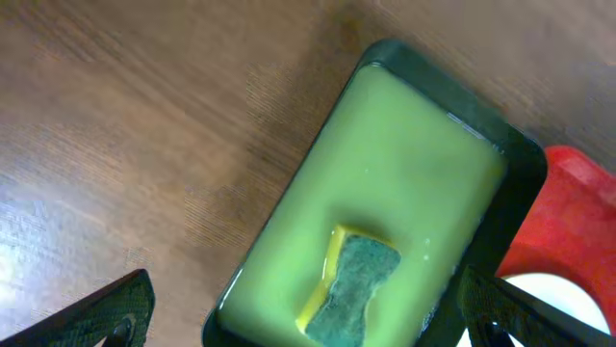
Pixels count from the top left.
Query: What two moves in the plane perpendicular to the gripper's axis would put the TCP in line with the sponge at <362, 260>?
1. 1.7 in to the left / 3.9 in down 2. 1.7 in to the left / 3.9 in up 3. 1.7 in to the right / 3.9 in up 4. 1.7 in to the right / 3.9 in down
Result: 4
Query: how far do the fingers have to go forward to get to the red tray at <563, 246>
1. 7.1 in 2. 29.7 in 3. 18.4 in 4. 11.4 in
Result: 1
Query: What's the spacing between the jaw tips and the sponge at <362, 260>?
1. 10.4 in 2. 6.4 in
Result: 2
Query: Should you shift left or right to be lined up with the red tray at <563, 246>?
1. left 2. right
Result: 2
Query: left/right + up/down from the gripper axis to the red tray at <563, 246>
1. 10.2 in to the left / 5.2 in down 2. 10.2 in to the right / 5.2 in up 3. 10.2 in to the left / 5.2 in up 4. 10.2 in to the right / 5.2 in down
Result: 4
